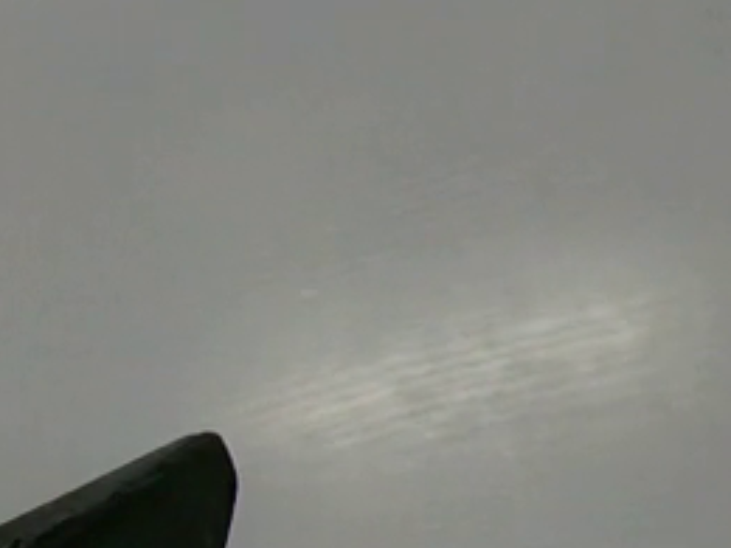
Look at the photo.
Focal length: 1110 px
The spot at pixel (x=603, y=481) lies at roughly 38.7 centimeters from the camera.
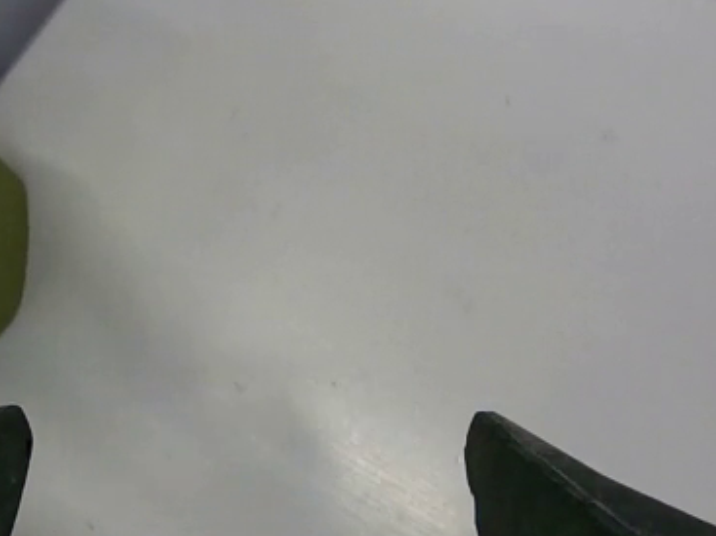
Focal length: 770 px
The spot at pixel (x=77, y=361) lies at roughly 62.9 centimeters from the camera.
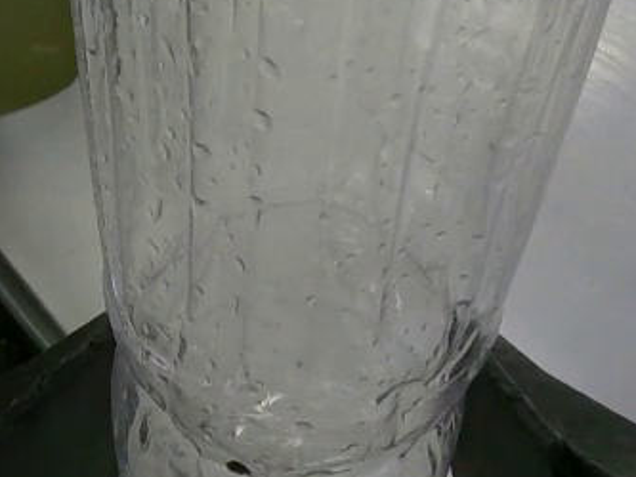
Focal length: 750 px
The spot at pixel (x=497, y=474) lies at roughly 9.4 centimeters from the camera.
